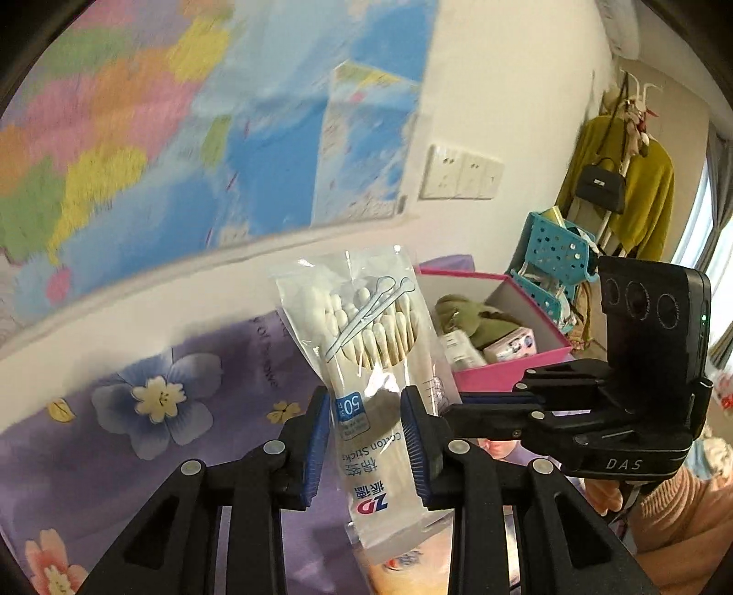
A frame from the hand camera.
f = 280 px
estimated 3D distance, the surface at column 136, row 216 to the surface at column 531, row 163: 798mm.
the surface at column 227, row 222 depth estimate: 227mm.
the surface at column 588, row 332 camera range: 995mm.
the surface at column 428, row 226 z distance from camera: 440mm.
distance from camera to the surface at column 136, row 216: 161mm.
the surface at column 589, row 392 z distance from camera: 136mm.
